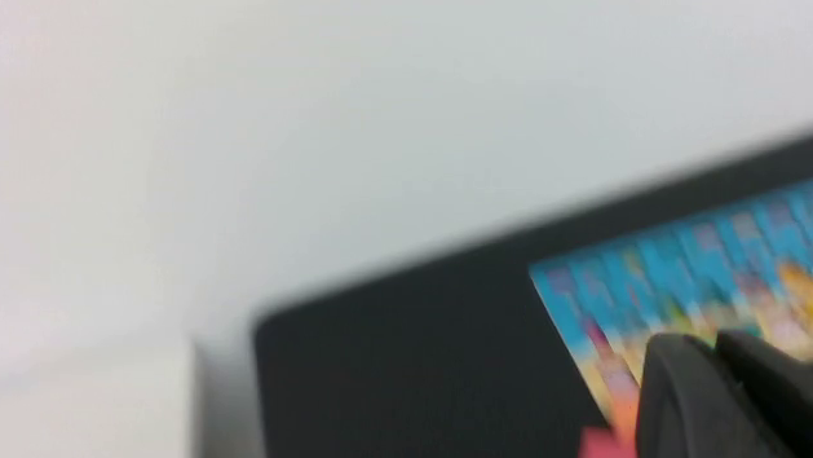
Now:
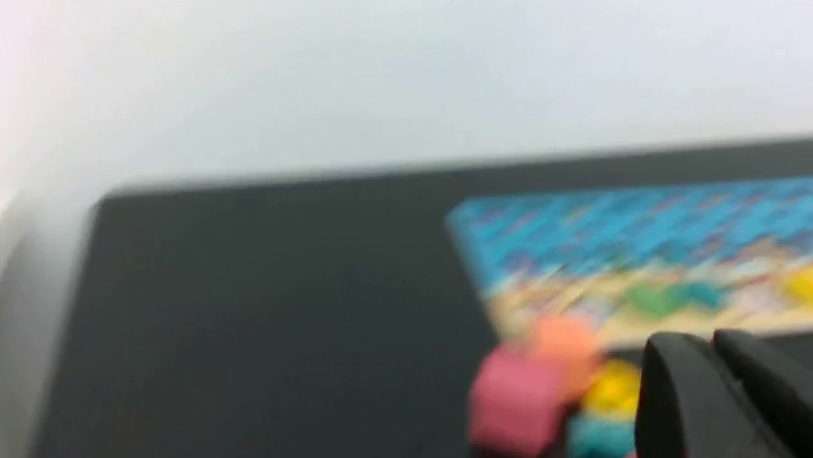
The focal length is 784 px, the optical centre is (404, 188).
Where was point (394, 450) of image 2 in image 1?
out of view
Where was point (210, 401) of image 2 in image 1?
out of view
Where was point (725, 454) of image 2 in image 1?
on the gripper
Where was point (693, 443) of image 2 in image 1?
on the gripper
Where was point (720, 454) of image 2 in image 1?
on the gripper
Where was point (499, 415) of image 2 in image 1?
out of view
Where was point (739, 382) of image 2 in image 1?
on the gripper
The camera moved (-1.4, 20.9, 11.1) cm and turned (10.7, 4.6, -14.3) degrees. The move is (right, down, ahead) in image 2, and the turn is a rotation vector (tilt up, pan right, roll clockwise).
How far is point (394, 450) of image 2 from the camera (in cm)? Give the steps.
In image 1: out of view, so can't triangulate
Depth by eye ≈ 36.6 cm
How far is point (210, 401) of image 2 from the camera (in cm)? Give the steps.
In image 1: out of view, so can't triangulate
Depth by eye ≈ 39.2 cm
